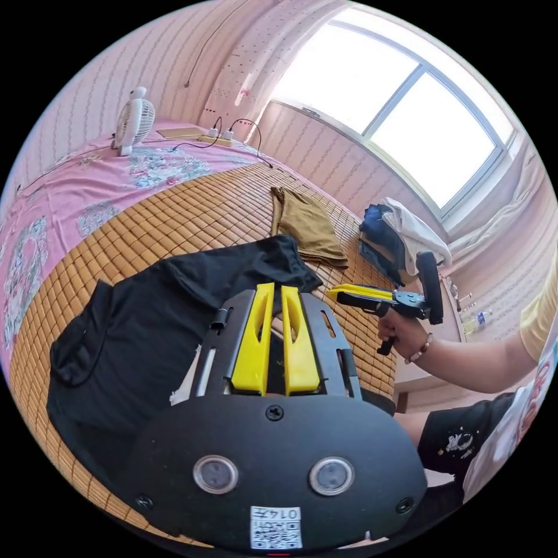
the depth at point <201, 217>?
roughly 343 mm
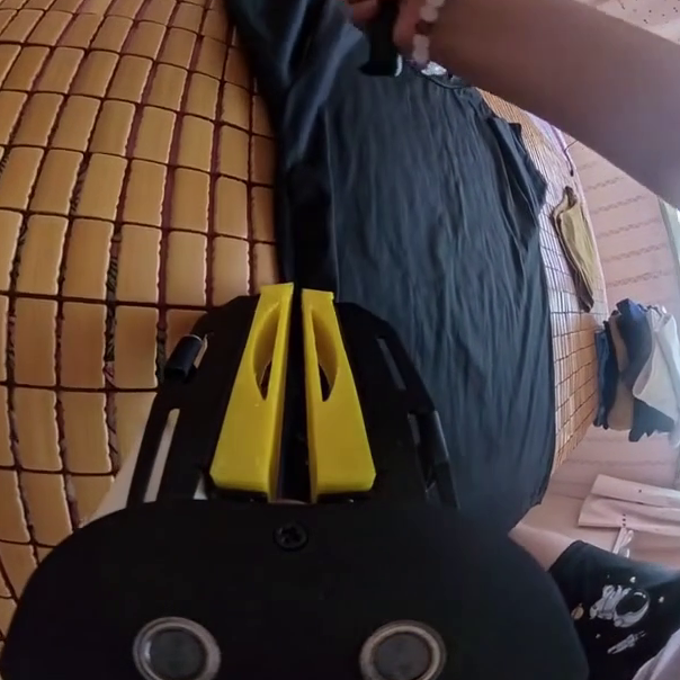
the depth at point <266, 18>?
roughly 156 mm
